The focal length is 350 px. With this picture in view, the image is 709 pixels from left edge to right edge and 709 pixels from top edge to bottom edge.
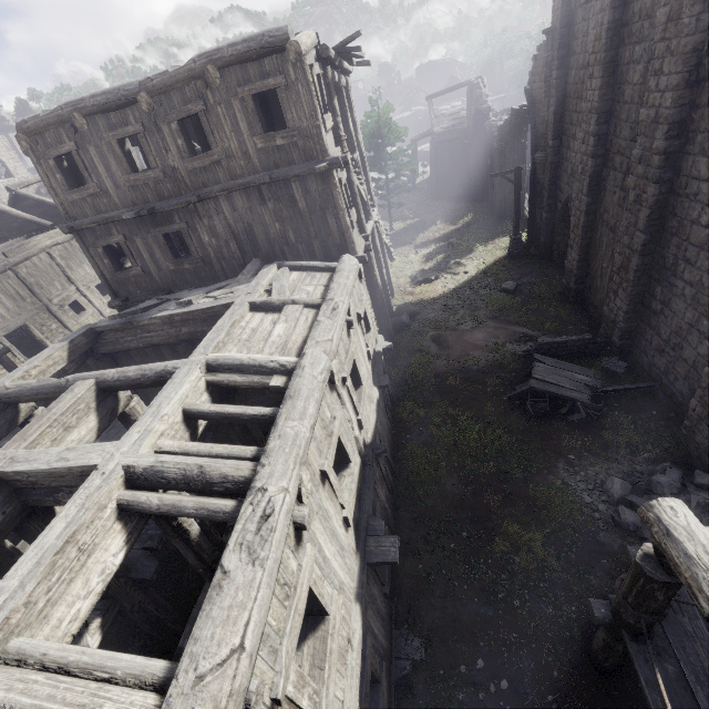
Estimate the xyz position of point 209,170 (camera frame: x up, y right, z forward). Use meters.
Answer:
(5.48, -4.29, 10.52)

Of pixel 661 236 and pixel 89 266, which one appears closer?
pixel 661 236

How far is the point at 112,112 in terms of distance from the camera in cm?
1009

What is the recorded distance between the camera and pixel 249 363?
6.16 metres

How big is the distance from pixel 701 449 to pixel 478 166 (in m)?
27.5

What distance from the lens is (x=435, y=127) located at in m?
31.7

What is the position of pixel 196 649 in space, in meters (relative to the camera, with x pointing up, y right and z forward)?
(-2.23, -1.19, 2.67)

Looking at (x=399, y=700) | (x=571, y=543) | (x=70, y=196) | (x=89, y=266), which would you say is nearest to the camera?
(x=399, y=700)

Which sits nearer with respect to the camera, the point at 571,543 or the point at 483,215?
the point at 571,543

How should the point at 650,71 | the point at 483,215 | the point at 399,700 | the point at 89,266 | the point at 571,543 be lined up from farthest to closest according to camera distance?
the point at 483,215, the point at 89,266, the point at 650,71, the point at 571,543, the point at 399,700

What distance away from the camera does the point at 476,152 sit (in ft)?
94.7

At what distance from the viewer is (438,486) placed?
962 centimetres

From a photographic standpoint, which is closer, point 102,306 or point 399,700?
point 399,700

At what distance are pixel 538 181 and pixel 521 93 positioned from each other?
6100 centimetres

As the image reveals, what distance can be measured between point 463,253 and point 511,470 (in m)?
16.4

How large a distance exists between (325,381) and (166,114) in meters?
9.47

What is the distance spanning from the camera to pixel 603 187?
42.3 ft

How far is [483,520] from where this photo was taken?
867 cm

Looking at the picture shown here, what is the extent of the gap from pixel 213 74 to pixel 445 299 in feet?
43.8

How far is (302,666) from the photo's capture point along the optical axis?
13.5ft

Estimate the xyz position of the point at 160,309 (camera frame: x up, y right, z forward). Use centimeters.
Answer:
(114, -493, 899)

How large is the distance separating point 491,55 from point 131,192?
71794 mm

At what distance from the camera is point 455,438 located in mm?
10961
